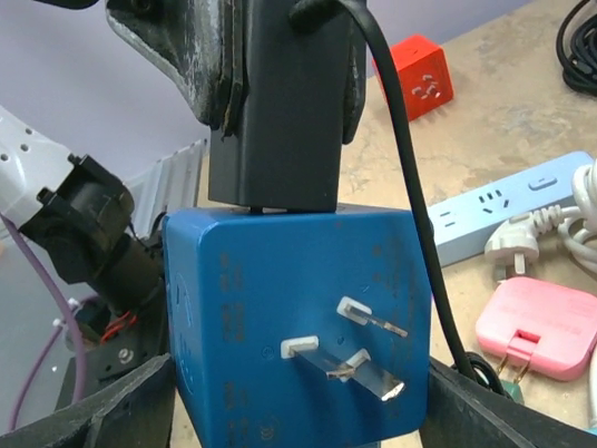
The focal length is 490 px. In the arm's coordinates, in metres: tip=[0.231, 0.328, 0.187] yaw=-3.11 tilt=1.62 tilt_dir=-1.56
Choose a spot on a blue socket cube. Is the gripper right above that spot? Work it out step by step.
Blue socket cube: pixel (243, 334)
Where the gripper would land: below the picture
Offset right in the picture: about 0.008 m
Offset up in the picture: about -0.025 m (measured in the arm's xy plane; from this camera angle, the point appears above the landing spot)
Picture right, in the arm's axes = (cos(yaw), sin(yaw)) = (cos(-3.11), sin(-3.11)) = (-1.000, -0.032)
Picture up, in the arm's axes = (-sin(yaw), cos(yaw)) = (0.032, -1.000)
Move = offset right * picture right + offset up * picture up = 0.008 * (-1.000, -0.032) + (-0.025) * (0.032, -1.000) = (-0.009, 0.025) m
New position = tip + move = (0.231, 0.328) + (-0.009, 0.025) = (0.222, 0.353) m
Length of the move = sqrt((-0.009)^2 + 0.025^2) = 0.027 m
Lined up (within 0.02 m)? 0.027 >= 0.02, so no
